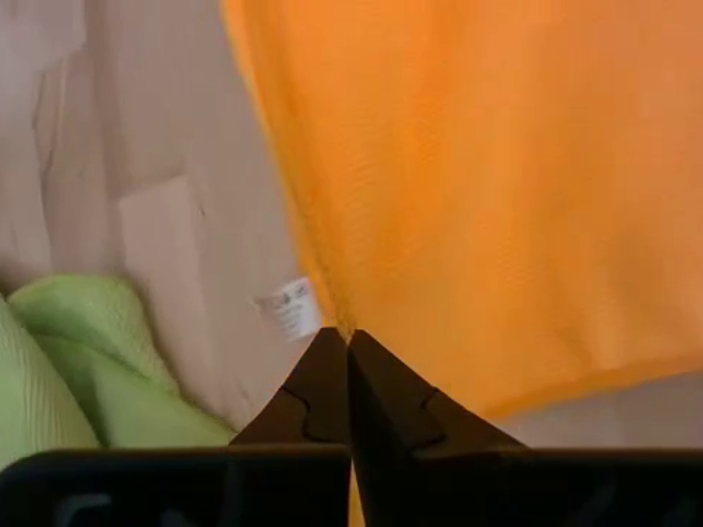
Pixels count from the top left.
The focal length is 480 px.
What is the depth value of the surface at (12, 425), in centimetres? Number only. 19.1
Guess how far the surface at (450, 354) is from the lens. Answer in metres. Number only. 0.158
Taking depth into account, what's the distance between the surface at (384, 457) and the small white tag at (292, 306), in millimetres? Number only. 112
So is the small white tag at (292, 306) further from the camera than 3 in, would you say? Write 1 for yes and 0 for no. 1
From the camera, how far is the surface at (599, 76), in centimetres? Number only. 14.6
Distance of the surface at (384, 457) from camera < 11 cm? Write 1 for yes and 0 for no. 1
